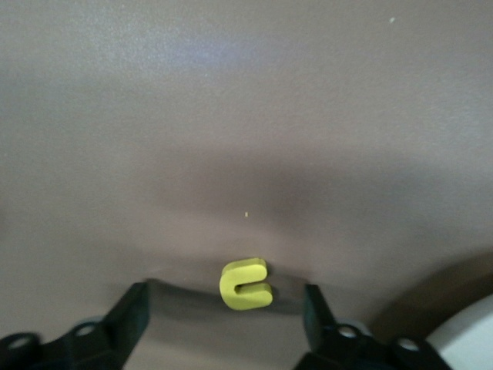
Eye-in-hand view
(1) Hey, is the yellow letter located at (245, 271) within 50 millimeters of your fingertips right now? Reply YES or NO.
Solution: YES
